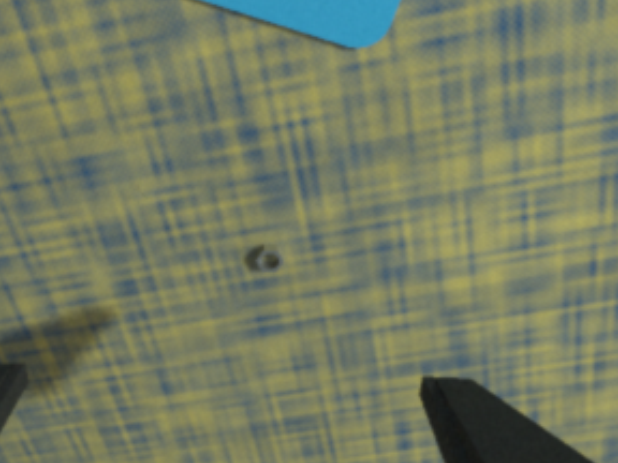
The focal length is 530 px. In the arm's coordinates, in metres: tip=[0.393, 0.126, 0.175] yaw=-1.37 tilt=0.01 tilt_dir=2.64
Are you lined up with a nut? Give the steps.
Nut: at (269, 264)
Where the gripper would land: (243, 187)
Gap right in the image ≈ 0.011 m
Gap up in the image ≈ -0.032 m
Image right, in the arm's axes = (cos(yaw), sin(yaw)) = (cos(-1.37), sin(-1.37)) = (0.199, -0.980)
Image up, in the arm's axes = (-sin(yaw), cos(yaw)) = (0.980, 0.199)
Move = gap right × image right + gap up × image up = 0.011 × (0.199, -0.980) + (-0.032) × (0.980, 0.199) = (-0.029, -0.017) m
Target = tip + move = (0.393, 0.126) + (-0.029, -0.017) = (0.364, 0.109) m
Distance to move = √((-0.029)² + (-0.017)²) = 0.034 m
Lined up (within 0.02 m)? 0.034 ≥ 0.02, so no
